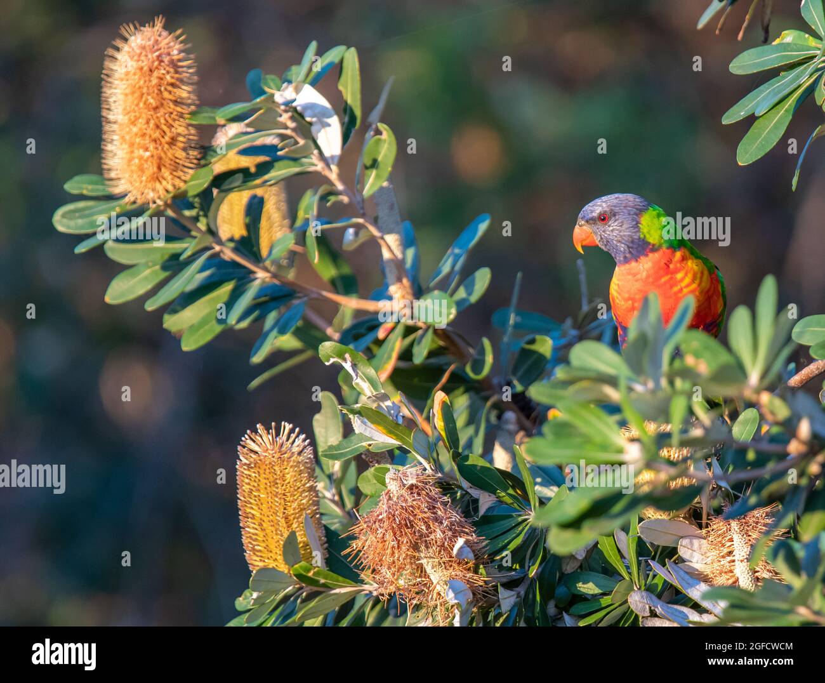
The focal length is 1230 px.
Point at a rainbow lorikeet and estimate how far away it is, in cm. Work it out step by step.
Location: (650, 262)
Endpoints: (586, 206), (721, 327)
Span in the image = √((721 - 586)² + (327 - 206)²) = 181 px
Actual span ≈ 12.5 cm
Distance = focal length × actual span / span in the image = 1230 × 12.5 / 181 = 84.9 cm
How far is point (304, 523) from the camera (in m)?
0.682
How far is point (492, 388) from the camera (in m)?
0.811
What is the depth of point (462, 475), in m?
0.664
